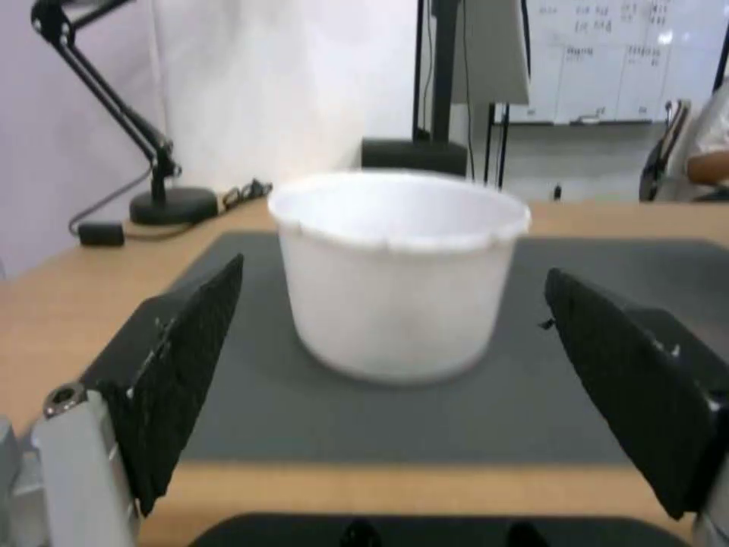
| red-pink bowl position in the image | not visible |
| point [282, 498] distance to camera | 21.9 centimeters |
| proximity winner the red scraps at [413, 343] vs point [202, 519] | no red scraps visible |
